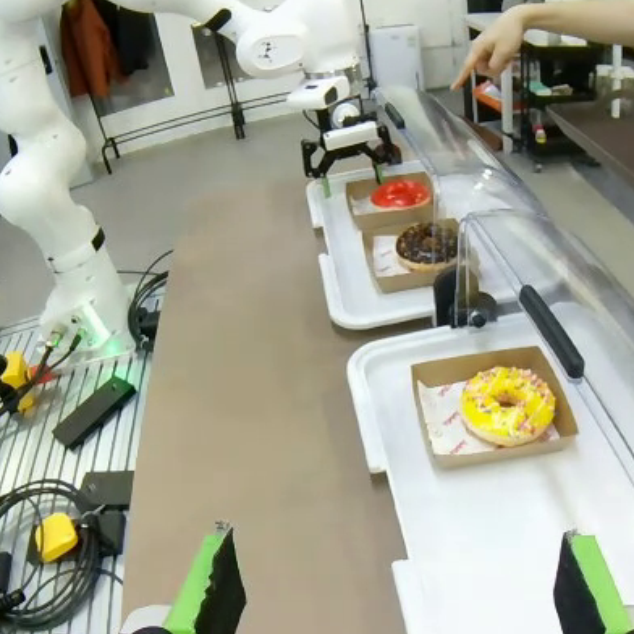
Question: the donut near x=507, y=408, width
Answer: 9.3 cm.

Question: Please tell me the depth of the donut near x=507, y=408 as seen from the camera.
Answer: 56.1 cm.

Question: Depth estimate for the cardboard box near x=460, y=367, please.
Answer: 62.2 cm.

